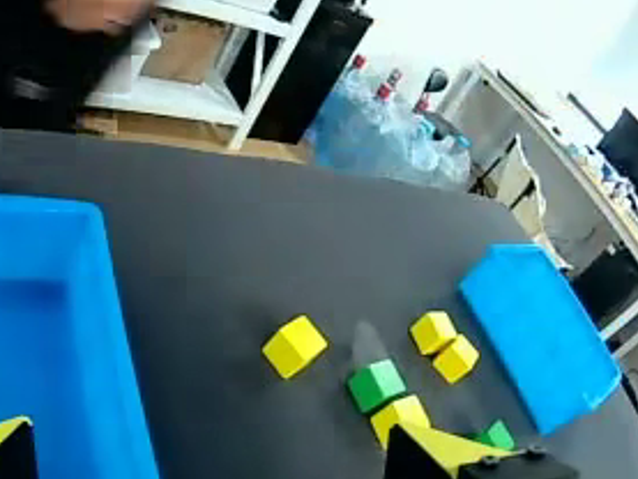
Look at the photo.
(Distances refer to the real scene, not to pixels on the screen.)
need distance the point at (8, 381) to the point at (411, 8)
248.8 cm.
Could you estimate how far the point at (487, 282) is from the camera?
55.8 cm.
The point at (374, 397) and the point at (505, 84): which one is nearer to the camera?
The point at (374, 397).
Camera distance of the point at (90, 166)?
38.5 cm.
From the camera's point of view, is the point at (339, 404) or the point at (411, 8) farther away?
The point at (411, 8).
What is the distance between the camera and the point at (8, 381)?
22.9 cm.
